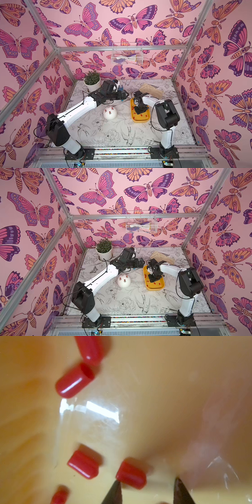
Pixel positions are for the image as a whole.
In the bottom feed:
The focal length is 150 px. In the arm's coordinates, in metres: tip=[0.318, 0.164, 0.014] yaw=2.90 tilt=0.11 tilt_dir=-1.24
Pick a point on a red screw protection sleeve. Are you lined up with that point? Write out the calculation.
Red screw protection sleeve: pixel (131, 476)
Where the gripper would land: (147, 483)
Offset right in the image: about -0.010 m
Offset up in the image: about 0.011 m
Image right, in the arm's axes = (cos(yaw), sin(yaw)) = (cos(2.90), sin(2.90)) = (-0.971, 0.239)
Image up, in the arm's axes = (-sin(yaw), cos(yaw)) = (-0.239, -0.971)
Move = offset right * image right + offset up * image up = -0.010 * (-0.971, 0.239) + 0.011 * (-0.239, -0.971) = (0.007, -0.013) m
New position = tip + move = (0.318, 0.164) + (0.007, -0.013) = (0.325, 0.151) m
Length of the move = sqrt(0.007^2 + (-0.013)^2) = 0.015 m
Lined up (within 0.02 m)? 0.015 < 0.02, so yes
